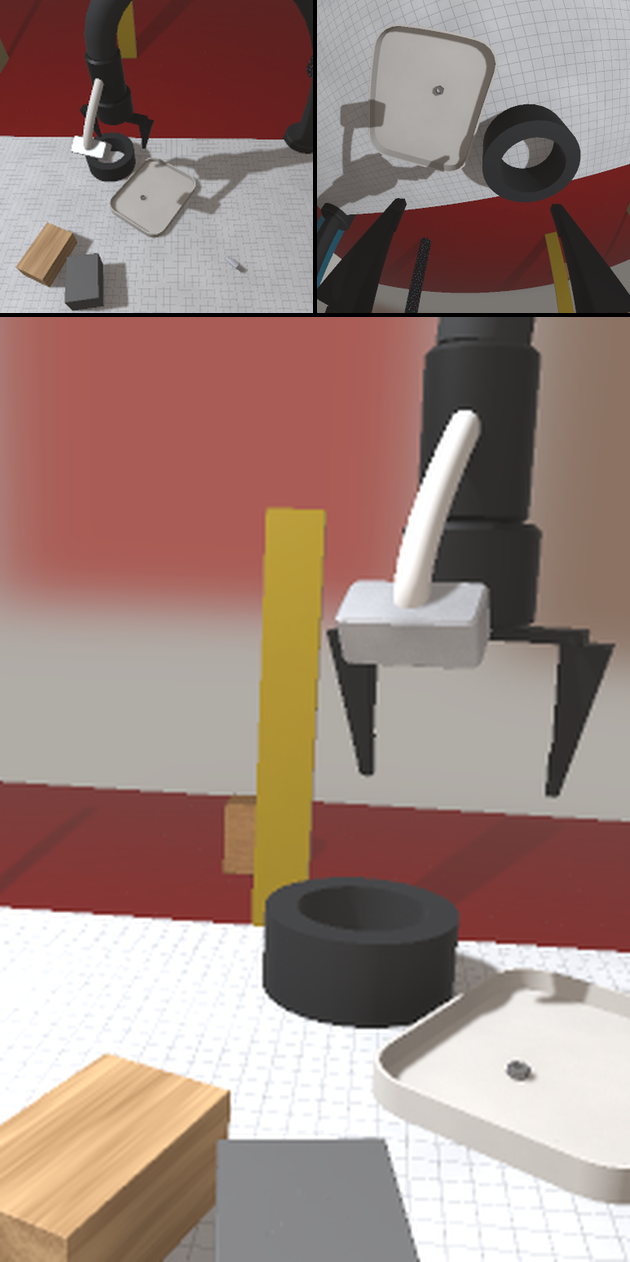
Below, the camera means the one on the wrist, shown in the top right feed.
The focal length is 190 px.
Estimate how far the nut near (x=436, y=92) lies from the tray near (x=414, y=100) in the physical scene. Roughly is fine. approximately 31 millimeters
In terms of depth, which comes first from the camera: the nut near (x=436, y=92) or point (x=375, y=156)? the nut near (x=436, y=92)
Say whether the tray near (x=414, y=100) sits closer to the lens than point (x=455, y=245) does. yes
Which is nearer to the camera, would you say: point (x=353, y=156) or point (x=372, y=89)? point (x=372, y=89)
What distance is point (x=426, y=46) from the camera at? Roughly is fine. approximately 171 millimeters
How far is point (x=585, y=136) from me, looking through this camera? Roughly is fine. approximately 221 millimeters
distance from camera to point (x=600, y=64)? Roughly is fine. approximately 165 millimeters
